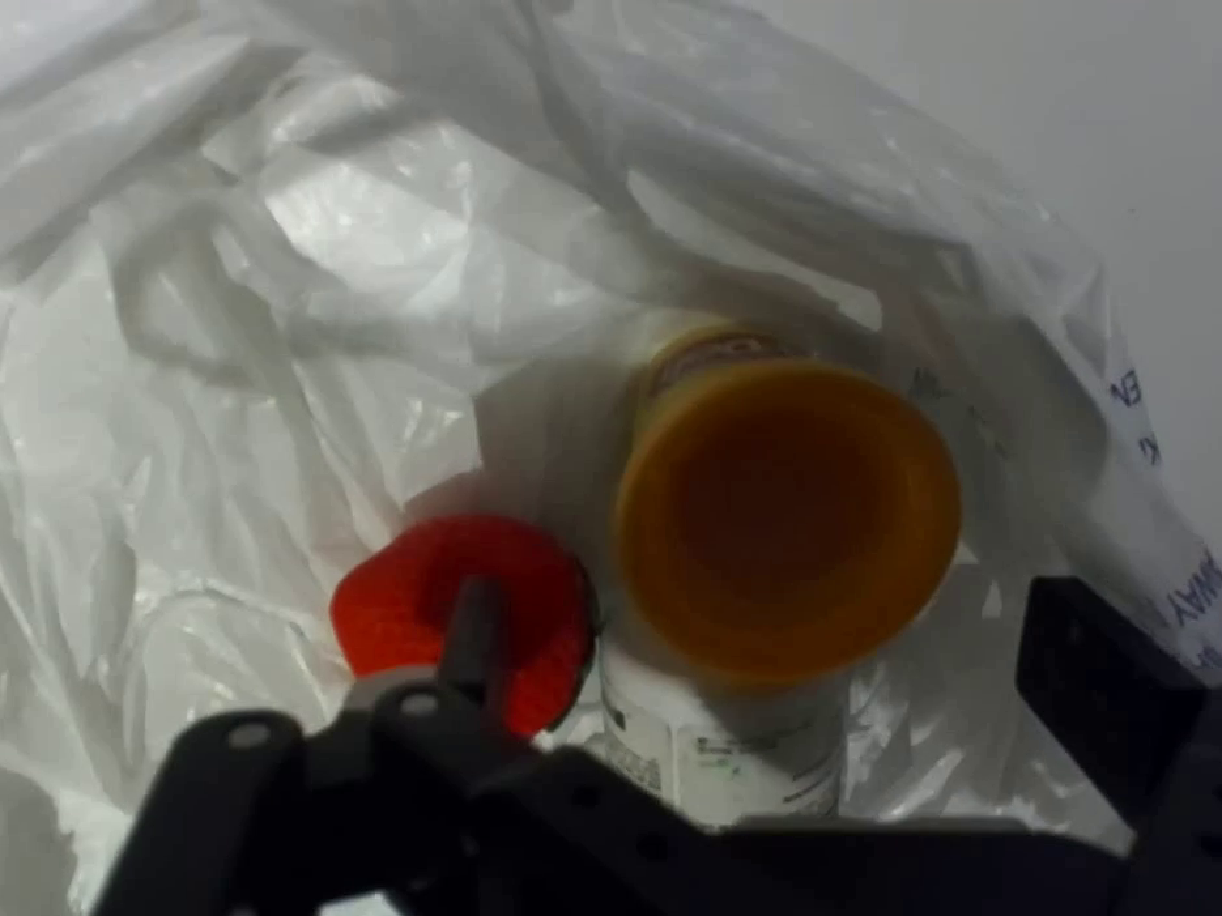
**Judging by the image, how wide do you think the amber tub @ (787, 523) is? In metres, please. Roughly is fine.**
0.05

**What's the camera's distance to the amber tub @ (787, 523)? In metres, please. Roughly is fine.**
0.14

